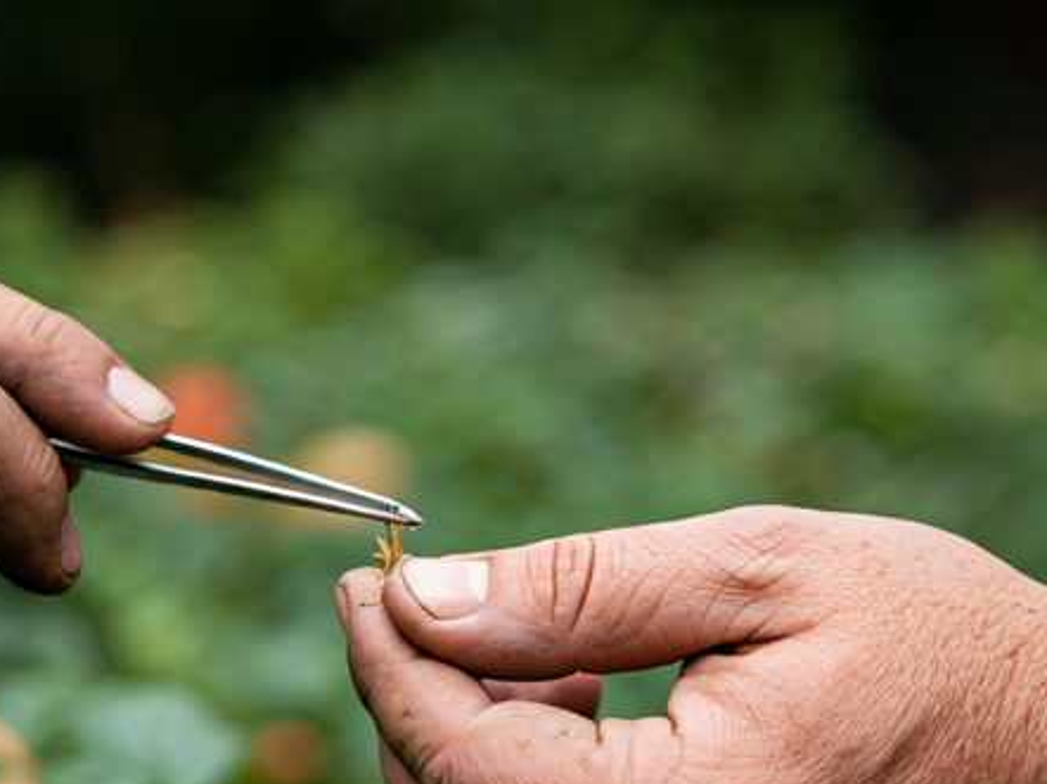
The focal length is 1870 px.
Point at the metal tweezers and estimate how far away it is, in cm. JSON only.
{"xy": [254, 467], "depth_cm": 33.2}
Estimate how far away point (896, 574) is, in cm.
32.3
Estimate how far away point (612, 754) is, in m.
0.305
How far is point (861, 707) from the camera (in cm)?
30.9
